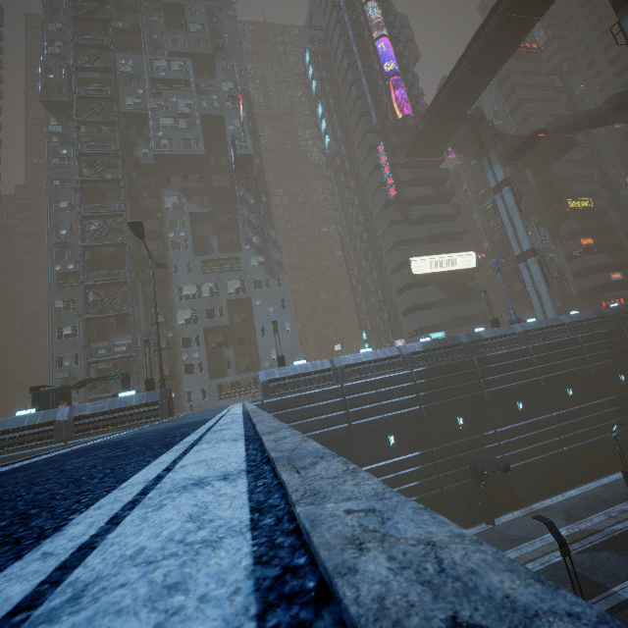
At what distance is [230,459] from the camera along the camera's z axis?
203cm

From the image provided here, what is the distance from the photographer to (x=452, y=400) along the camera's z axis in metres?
25.3

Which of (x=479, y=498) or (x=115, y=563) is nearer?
(x=115, y=563)

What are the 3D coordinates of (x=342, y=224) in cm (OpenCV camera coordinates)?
(487, -1510, 5281)

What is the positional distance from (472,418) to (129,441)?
26.4m

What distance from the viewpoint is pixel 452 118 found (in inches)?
1527

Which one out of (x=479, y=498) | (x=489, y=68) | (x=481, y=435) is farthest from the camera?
(x=489, y=68)

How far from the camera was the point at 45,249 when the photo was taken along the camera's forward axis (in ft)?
204

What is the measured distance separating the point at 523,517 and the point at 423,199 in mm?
39270

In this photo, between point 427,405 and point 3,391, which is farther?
point 3,391

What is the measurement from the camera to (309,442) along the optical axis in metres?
1.84

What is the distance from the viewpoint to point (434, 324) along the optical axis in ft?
132

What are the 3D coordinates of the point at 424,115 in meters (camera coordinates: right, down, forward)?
(13.92, -25.06, 39.59)

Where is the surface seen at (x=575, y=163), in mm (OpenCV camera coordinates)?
(42890, -24704, 51500)

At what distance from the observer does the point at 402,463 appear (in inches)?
912

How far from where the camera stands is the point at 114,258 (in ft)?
115

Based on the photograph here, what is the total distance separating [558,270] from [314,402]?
45.0 metres

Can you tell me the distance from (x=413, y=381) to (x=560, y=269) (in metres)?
37.6

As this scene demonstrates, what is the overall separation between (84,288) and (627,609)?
4479cm

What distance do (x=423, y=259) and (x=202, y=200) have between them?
2960 cm

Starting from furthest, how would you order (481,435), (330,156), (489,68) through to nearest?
(330,156)
(489,68)
(481,435)

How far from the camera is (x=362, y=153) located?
4781 centimetres
